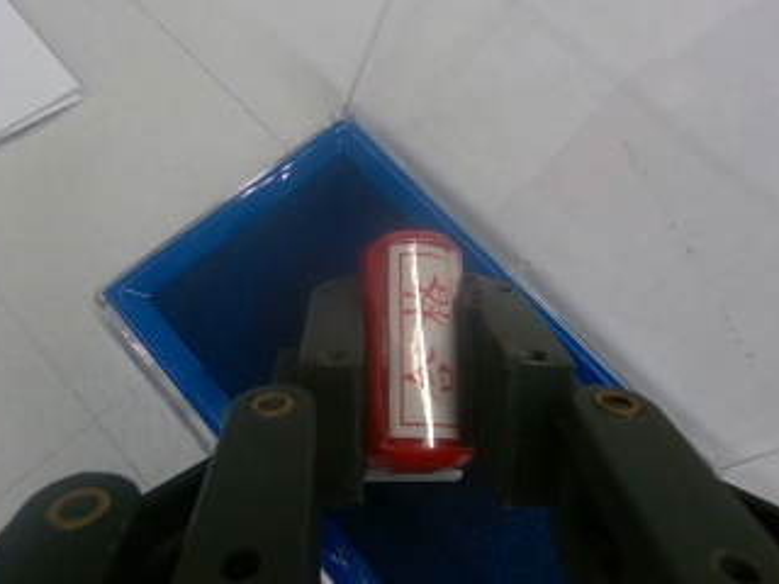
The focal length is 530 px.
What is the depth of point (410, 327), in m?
0.09
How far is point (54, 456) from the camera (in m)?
0.13
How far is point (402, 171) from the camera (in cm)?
14.9
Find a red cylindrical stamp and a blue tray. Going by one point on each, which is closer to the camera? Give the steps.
Red cylindrical stamp: pixel (410, 271), depth ≈ 9.7 cm
Blue tray: pixel (205, 305), depth ≈ 13.3 cm
Depths: 9.7 < 13.3
Closer to the camera: red cylindrical stamp
